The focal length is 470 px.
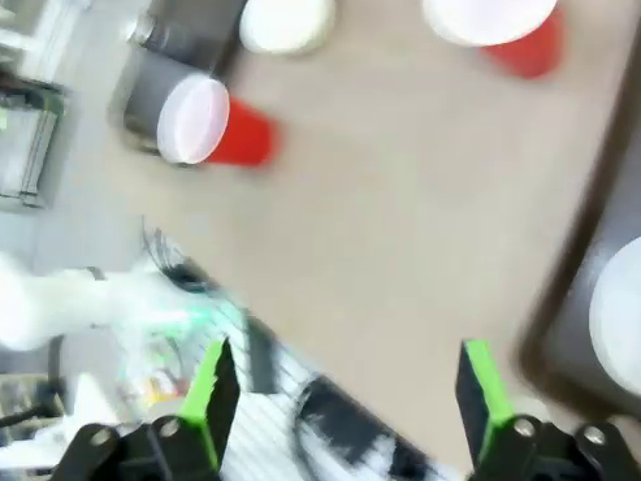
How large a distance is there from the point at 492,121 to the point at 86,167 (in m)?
3.26

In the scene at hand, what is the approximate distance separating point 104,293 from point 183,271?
0.15 m

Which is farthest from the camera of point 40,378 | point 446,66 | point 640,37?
point 40,378

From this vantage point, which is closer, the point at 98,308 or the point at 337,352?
the point at 337,352

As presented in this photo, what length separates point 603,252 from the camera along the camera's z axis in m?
0.33

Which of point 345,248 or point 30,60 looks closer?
point 345,248

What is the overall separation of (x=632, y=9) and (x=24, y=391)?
3508 mm

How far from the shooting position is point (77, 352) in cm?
271.8

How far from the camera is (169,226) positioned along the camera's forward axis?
0.69 metres

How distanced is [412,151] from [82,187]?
3193mm

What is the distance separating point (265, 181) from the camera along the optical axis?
56.4 cm

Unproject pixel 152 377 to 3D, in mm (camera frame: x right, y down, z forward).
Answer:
(-334, 273, 874)

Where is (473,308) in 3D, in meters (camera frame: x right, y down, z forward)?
(0.134, 0.060, 0.395)

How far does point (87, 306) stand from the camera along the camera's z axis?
0.74 metres

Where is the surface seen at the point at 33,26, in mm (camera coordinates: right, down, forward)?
(-2431, -1757, 3153)

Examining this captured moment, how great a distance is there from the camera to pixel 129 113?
2.460 ft

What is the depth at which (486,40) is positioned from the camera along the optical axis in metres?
0.30

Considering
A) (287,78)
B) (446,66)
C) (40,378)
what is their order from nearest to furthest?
(446,66)
(287,78)
(40,378)

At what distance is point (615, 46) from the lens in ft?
1.06

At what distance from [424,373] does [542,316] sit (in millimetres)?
124

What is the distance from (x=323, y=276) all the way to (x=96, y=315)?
18.62 inches

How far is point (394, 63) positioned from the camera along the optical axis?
46.0cm

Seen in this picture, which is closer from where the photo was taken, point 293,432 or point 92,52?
point 293,432
